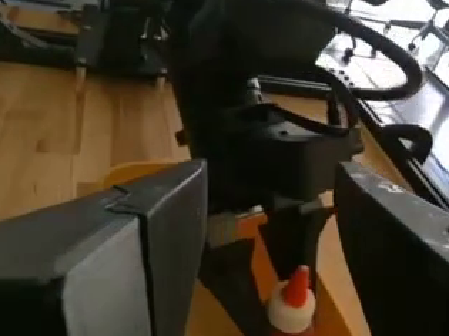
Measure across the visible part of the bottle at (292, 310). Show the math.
Real size ~ 2.8 cm
Edge pixels: (268, 310), (314, 310)
Size in the image = 314 - 268 = 46 px
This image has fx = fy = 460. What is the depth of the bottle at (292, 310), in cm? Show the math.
Distance from the camera = focal length * real size / size in the image = 460 * 2.8 / 46 = 28.0 cm
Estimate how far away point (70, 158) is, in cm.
47.6
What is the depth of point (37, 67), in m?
0.602
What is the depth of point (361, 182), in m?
0.091
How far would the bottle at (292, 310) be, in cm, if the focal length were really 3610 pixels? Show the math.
Distance from the camera = focal length * real size / size in the image = 3610 * 2.8 / 46 = 219.7 cm
